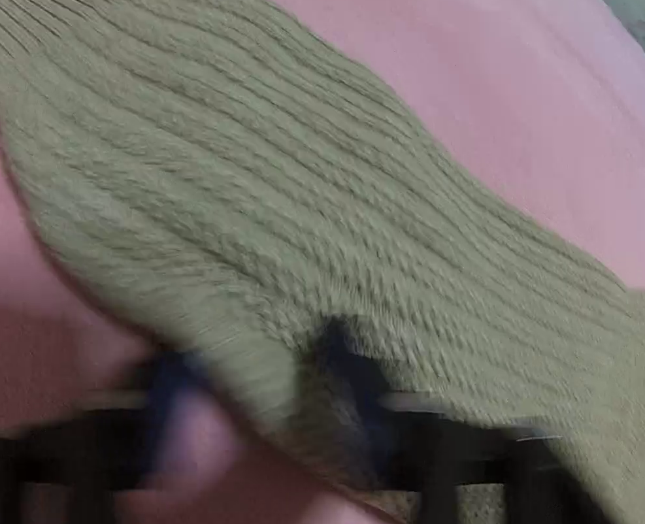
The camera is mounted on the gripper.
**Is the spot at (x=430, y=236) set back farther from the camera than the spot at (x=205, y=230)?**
yes

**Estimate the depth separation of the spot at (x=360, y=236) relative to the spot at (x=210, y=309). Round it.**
around 1 in

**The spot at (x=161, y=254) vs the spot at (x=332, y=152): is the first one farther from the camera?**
no

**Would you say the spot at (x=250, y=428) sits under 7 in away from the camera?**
yes

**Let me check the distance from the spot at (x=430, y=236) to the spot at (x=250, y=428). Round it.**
around 4 in

